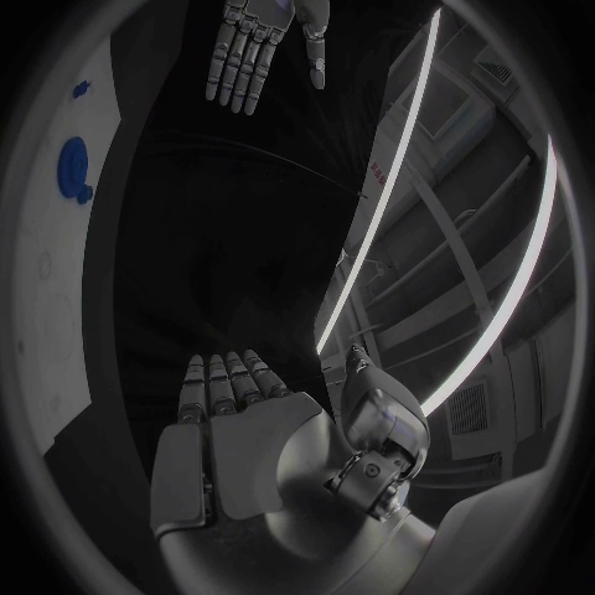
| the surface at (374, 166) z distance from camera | 2.0 m |
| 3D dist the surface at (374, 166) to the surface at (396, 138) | 0.5 m |
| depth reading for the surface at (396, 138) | 1.6 m |
